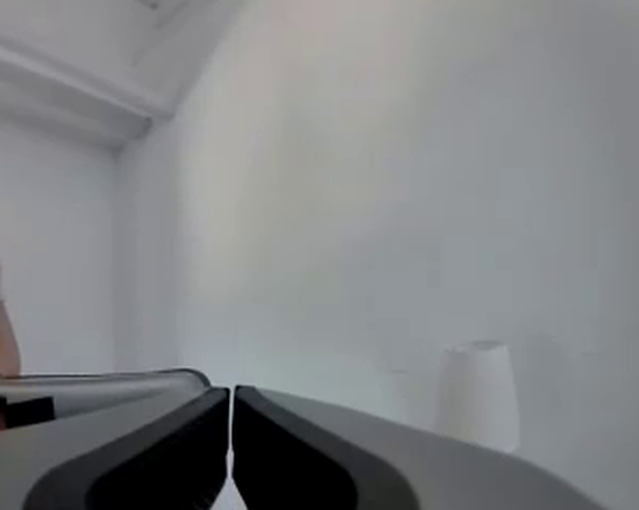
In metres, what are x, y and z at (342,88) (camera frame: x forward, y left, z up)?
(0.889, -0.081, 0.479)

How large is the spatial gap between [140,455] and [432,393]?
80.2 centimetres

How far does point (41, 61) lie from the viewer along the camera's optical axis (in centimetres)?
74.1

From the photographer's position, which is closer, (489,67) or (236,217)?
(489,67)

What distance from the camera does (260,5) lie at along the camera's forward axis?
106.1 centimetres

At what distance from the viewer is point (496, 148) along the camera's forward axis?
71.1 cm

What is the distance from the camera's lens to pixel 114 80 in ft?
3.257

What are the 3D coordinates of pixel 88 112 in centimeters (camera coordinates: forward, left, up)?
(110.0, 98.5, 63.0)

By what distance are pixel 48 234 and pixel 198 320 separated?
82.7 cm

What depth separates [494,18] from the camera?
2.290ft

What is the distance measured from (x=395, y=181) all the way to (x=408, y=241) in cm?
15.3

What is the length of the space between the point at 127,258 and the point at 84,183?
0.446m

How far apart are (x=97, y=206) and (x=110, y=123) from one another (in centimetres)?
42.7

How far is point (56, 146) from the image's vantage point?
1.150 m

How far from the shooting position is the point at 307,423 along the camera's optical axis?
9.0 cm

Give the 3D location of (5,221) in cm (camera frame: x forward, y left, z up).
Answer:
(94.7, 128.9, 12.0)

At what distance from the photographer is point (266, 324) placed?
0.973 m

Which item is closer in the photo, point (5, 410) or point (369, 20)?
point (5, 410)

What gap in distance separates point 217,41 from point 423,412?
4.905 feet

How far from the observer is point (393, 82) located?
820 millimetres

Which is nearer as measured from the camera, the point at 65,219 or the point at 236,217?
the point at 236,217

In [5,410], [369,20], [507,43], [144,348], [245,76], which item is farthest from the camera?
[144,348]

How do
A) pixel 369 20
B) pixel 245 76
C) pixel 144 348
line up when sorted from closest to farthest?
pixel 369 20 < pixel 245 76 < pixel 144 348
